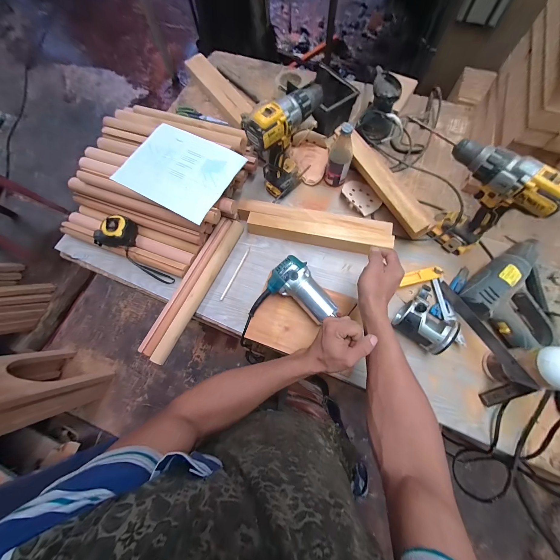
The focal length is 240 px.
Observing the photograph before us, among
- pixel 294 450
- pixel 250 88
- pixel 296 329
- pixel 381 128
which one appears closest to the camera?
pixel 294 450

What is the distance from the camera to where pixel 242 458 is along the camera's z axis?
31.1 centimetres

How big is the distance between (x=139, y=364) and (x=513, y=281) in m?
1.69

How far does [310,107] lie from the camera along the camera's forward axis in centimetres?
51.9

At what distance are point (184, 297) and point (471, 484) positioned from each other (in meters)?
1.56

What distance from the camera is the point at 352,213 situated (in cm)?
66.9

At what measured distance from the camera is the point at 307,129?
715mm

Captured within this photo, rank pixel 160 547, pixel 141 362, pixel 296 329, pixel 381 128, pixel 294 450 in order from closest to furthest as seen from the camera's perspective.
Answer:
pixel 160 547 < pixel 294 450 < pixel 296 329 < pixel 381 128 < pixel 141 362

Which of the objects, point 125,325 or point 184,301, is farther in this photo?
point 125,325

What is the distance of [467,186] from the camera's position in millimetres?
666

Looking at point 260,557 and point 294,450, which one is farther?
point 294,450

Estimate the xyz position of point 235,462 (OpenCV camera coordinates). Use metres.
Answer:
(-0.057, 0.235, 0.302)

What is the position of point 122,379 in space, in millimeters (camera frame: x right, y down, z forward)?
(-929, 586, 1390)

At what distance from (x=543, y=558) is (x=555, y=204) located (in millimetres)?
1660

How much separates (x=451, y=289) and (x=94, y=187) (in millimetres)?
963

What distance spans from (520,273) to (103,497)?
2.519 feet

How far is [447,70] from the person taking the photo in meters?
1.39

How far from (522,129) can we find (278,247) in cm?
58.5

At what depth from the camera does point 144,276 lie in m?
0.65

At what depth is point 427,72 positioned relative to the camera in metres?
1.30

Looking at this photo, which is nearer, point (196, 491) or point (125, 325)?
point (196, 491)

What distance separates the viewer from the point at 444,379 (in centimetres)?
54.8

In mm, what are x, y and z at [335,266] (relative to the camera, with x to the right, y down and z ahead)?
(146, -36, 622)
